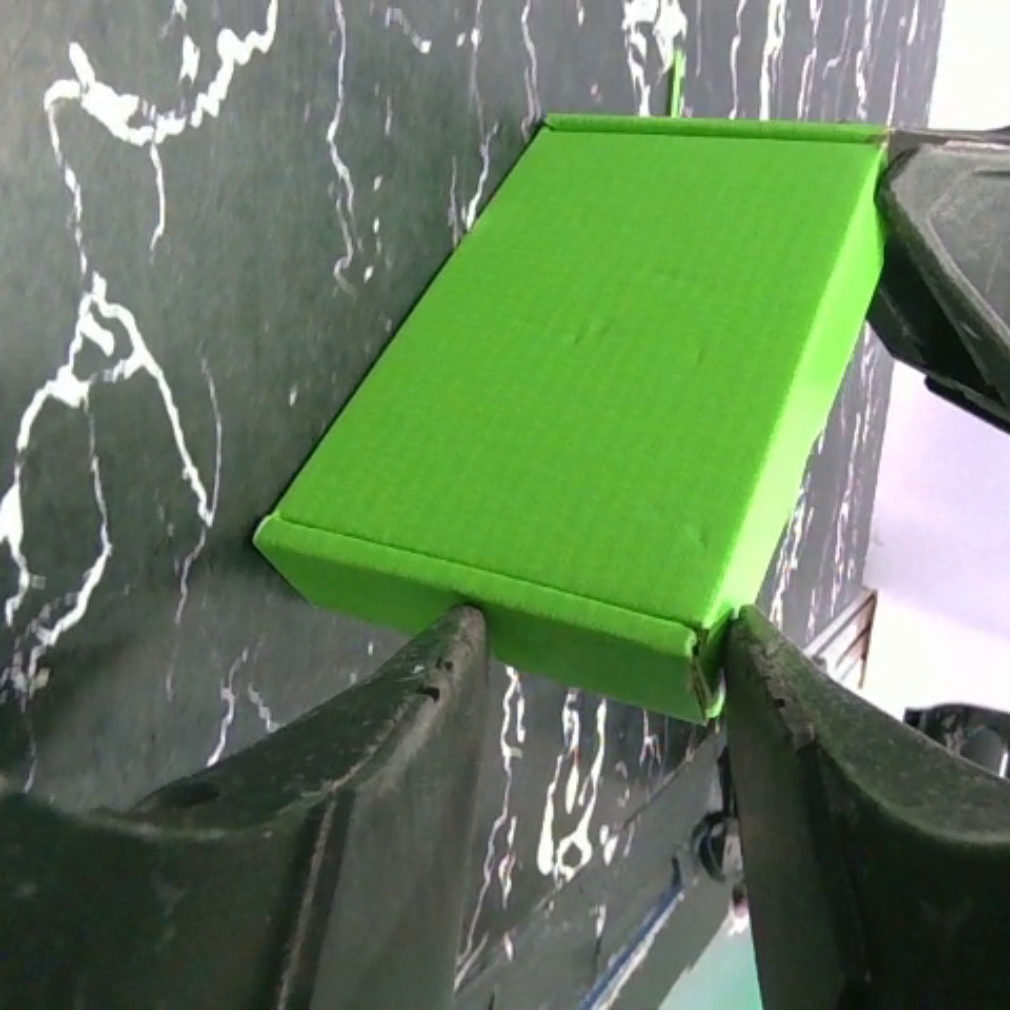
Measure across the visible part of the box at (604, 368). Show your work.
Real span ≈ 8.3 cm
Edges: (422, 298), (808, 448)
Span in pixels = √((808 - 422)² + (448 - 298)²) = 414 px
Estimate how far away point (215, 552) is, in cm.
15.1
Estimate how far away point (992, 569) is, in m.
0.753
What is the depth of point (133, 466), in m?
0.134
